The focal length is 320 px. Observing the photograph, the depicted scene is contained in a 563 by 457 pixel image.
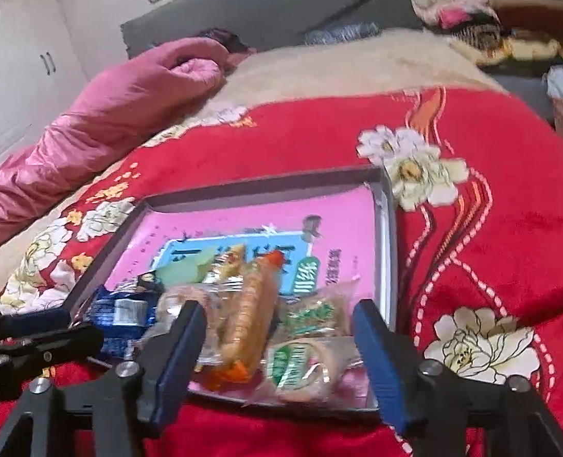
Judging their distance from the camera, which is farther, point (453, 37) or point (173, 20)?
point (173, 20)

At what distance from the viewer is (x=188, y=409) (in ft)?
0.560

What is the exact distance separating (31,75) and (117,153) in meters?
2.206

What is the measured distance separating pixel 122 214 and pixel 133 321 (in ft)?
0.803

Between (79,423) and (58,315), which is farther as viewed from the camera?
(58,315)

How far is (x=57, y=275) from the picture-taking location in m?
0.344

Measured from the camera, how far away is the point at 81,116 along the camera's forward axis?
2.198 feet

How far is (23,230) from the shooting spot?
0.620 metres

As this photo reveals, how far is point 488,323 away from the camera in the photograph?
0.567ft

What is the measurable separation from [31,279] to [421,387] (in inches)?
20.21

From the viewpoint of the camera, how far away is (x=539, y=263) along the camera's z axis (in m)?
0.170

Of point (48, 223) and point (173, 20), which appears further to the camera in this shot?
point (173, 20)

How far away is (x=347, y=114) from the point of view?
498mm

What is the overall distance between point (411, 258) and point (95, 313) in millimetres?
257

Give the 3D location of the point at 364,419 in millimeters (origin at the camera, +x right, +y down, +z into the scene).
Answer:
(42, 98, 137)

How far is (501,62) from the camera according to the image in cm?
102.6

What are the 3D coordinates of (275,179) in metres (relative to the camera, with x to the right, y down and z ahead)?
(-0.007, -0.052, 0.333)

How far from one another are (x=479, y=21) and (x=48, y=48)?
3.173 meters

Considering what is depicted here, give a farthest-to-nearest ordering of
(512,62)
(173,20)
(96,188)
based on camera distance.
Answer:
(173,20)
(512,62)
(96,188)

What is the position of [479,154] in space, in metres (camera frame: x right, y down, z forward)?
(0.226, -0.083, 0.303)

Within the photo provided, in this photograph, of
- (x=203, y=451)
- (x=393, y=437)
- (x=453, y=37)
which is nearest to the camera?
(x=393, y=437)

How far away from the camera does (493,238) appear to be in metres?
0.199

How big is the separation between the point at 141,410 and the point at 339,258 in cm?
20.6
